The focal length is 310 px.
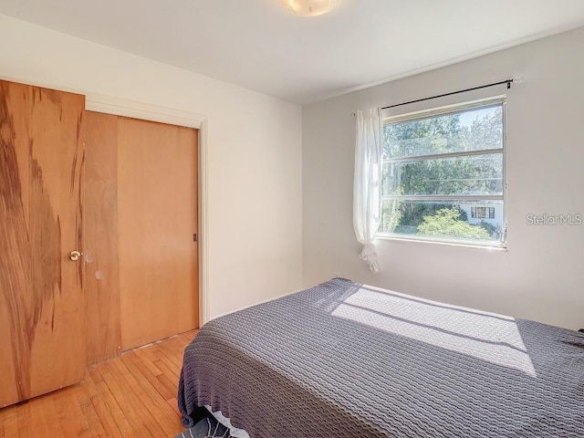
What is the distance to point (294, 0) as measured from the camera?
5.86 ft

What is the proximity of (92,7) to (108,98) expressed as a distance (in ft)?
2.09

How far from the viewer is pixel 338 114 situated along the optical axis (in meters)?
3.59

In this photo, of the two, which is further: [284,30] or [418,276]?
[418,276]

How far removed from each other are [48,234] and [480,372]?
2.59 m

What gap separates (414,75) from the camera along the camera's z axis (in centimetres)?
296

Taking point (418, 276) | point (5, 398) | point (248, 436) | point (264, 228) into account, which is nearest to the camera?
point (248, 436)

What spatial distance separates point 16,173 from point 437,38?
3043mm

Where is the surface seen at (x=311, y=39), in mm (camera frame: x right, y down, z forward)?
(148, -1353, 2320)

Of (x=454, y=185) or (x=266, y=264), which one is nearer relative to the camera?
(x=454, y=185)

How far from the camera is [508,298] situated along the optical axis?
252 cm

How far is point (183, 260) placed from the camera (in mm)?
3016

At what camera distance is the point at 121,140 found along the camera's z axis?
2580 mm

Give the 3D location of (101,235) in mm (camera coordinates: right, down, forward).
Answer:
(-1544, 137, 2496)

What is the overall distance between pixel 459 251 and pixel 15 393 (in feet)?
11.3

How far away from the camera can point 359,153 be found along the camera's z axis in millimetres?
3270

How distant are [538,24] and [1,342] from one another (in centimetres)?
409

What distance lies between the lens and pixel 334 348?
1.52 metres

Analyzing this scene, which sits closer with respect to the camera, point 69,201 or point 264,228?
point 69,201

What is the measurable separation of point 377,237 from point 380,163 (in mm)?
776

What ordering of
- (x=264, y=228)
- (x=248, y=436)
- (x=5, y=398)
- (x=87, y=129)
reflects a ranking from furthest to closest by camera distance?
1. (x=264, y=228)
2. (x=87, y=129)
3. (x=5, y=398)
4. (x=248, y=436)

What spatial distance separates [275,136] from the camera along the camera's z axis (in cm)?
371

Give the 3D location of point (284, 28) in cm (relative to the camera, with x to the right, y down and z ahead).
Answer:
(-5, -134, 217)
